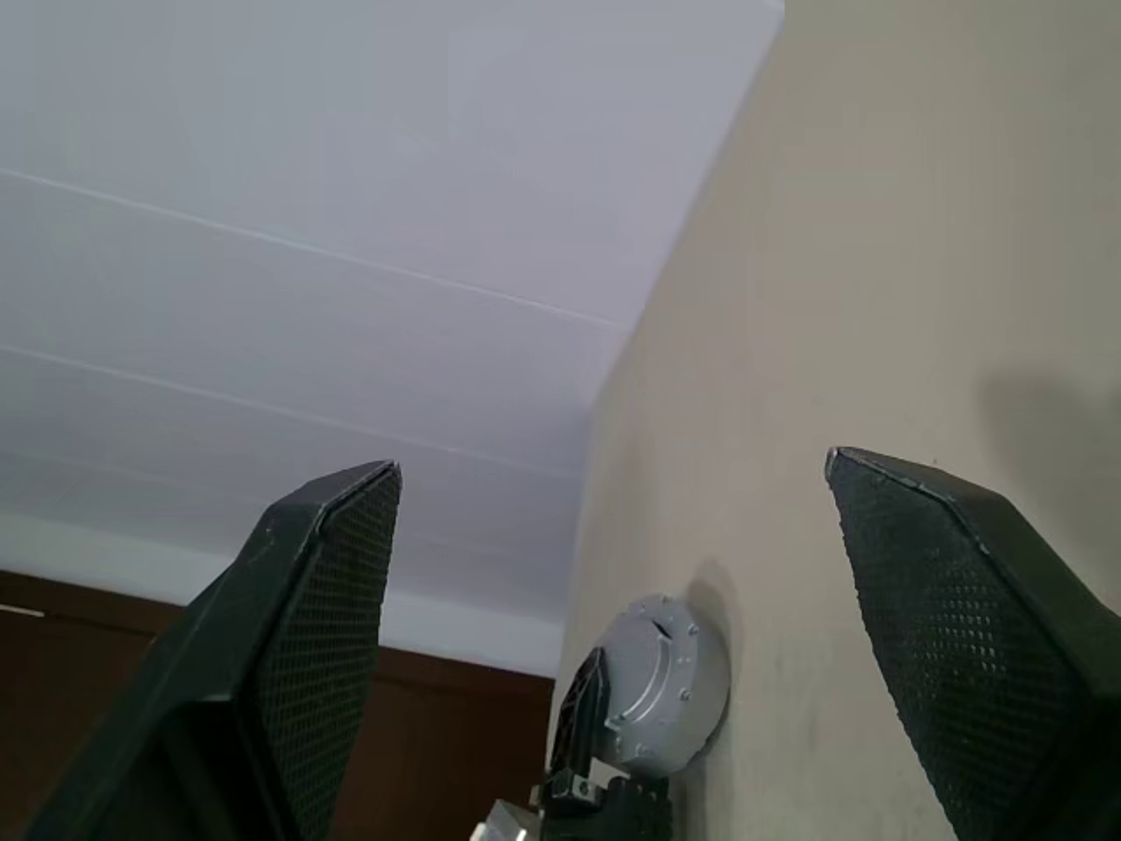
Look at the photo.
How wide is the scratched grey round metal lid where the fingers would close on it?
5.6 cm.
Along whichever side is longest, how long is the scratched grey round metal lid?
8.1 cm.
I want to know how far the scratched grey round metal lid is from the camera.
31.6 cm.
